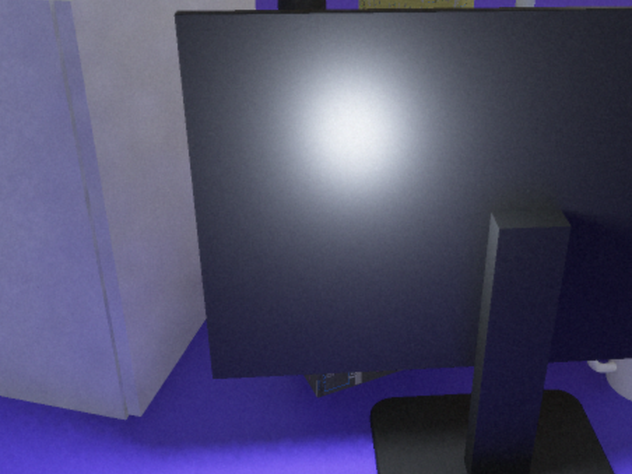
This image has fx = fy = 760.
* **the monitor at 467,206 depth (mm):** 579
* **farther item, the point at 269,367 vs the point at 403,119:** point at 269,367
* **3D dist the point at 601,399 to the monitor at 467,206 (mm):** 348
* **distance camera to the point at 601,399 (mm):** 800
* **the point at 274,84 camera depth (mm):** 523
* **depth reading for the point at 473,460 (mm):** 687
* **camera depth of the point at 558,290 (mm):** 591
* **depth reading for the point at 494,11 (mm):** 500
